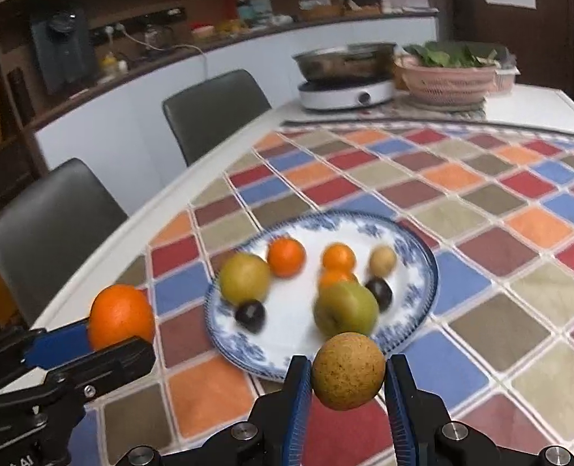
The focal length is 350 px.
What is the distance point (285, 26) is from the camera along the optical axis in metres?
1.821

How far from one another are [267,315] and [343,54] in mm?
628

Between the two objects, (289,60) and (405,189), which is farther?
(289,60)

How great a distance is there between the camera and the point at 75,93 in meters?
1.177

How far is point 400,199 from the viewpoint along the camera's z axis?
422 millimetres

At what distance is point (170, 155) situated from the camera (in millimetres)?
1277

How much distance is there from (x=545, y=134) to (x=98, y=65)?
1.614m

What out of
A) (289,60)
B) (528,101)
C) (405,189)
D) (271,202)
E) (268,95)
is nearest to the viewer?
(405,189)

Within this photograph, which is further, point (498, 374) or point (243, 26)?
point (243, 26)

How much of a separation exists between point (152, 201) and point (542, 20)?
2.374 metres

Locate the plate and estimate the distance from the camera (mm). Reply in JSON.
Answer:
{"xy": [416, 301], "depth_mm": 265}

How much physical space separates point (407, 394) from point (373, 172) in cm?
44.4

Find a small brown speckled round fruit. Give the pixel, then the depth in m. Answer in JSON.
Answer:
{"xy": [348, 370], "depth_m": 0.105}

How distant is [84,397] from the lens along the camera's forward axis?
10.9cm

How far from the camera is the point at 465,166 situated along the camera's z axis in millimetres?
461

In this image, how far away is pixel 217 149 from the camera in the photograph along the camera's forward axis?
77.0cm

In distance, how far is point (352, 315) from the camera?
0.774 ft

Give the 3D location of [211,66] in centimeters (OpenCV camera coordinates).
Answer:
(-35.5, -73.4, 139.7)

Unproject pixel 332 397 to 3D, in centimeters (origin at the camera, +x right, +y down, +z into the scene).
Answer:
(1.4, 5.4, 10.6)

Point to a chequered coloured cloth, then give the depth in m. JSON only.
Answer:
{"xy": [541, 279], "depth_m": 0.259}
